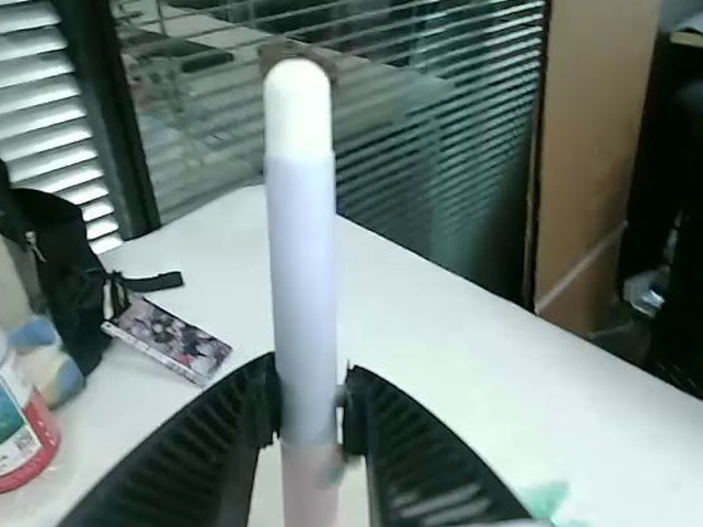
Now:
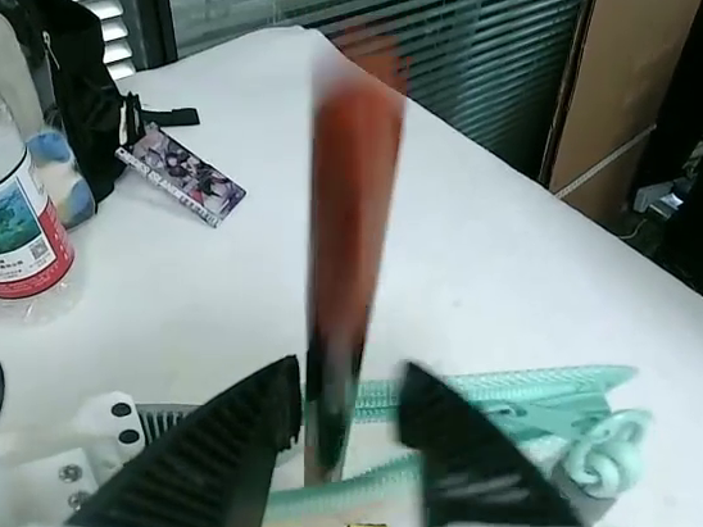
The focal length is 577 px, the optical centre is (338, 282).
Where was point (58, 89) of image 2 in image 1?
[43, 279]
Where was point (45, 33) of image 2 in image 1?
[29, 233]
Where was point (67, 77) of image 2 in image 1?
[52, 268]
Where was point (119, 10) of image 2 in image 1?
[105, 191]
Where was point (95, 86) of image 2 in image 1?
[80, 270]
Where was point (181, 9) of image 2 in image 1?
[162, 181]
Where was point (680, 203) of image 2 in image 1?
[662, 301]
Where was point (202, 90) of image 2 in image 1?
[185, 253]
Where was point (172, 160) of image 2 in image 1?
[157, 327]
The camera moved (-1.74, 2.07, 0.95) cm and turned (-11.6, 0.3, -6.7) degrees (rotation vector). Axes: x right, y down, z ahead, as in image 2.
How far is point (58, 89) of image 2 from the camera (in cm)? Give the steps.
Same point in image 1: (43, 279)
Lens distortion: small
With the camera's turn undone = (43, 279) rotated by (11.6, -0.3, 6.7) degrees = (40, 124)
Disparity in y = 124 - 89 = 35 px
Pixels from centre = 124 - 282 = -158 px
Depth = (focal length * move down - pixels from centre * move ahead) / disparity = (577 * 2.07 - (-158) * 0.95) / 35 = (1194.39 - (-150.1)) / 35 = 1344.49 / 35 = 38.4 cm
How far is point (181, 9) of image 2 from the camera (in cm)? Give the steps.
Same point in image 1: (162, 181)
Lens distortion: small
With the camera's turn undone = (162, 181) rotated by (11.6, -0.3, 6.7) degrees = (168, 32)
Disparity in y = 32 - 9 = 23 px
Pixels from centre = 32 - 282 = -250 px
Depth = (focal length * move down - pixels from centre * move ahead) / disparity = (577 * 2.07 - (-250) * 0.95) / 23 = (1194.39 - (-237.5)) / 23 = 1431.89 / 23 = 62.3 cm
